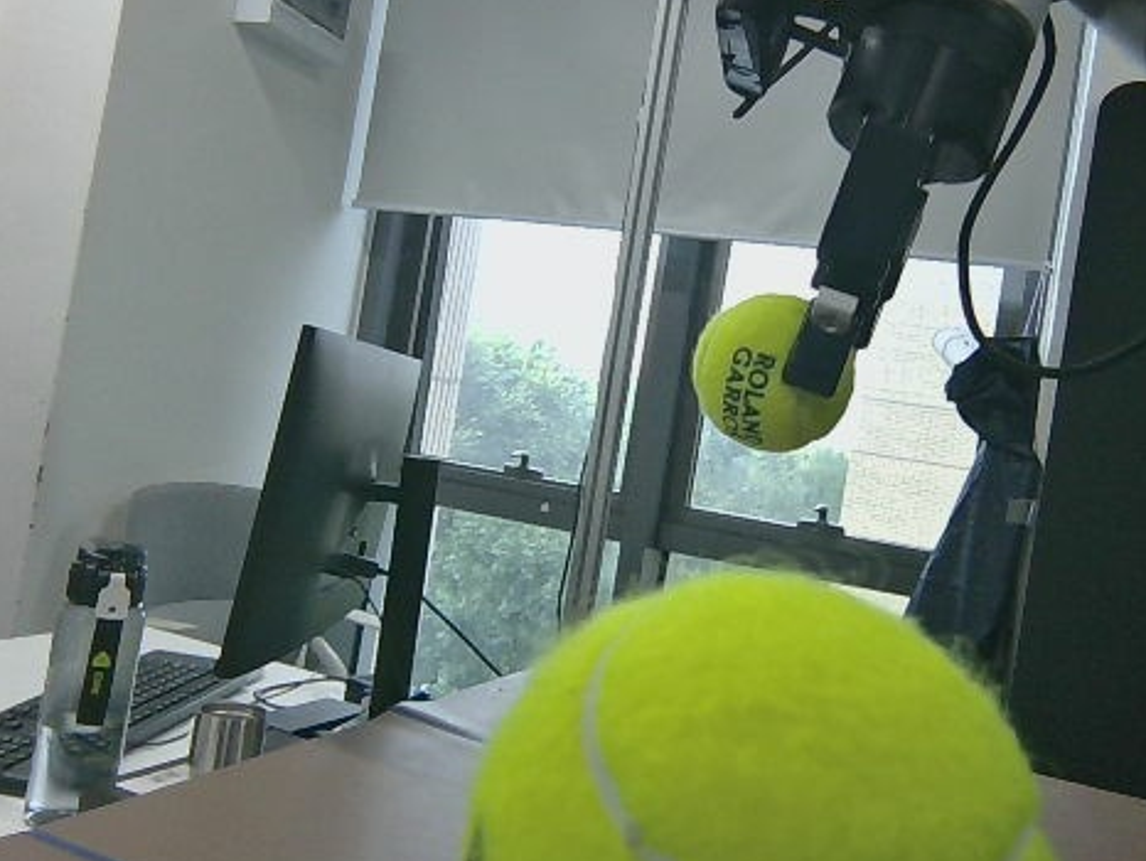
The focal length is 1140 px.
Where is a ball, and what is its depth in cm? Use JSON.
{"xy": [748, 790], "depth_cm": 12.7}
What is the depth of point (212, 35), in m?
2.45
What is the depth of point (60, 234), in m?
2.21
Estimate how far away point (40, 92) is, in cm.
223.8
